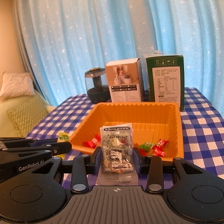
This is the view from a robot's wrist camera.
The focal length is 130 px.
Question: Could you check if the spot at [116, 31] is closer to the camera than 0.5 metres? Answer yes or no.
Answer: No.

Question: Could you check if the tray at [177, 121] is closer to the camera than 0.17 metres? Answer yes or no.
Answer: No.

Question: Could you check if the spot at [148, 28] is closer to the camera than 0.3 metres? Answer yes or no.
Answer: No.

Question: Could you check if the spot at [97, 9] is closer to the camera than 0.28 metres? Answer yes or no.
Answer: No.

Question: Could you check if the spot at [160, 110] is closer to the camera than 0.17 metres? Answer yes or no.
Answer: No.

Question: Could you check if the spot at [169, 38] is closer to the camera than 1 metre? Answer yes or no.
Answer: Yes.

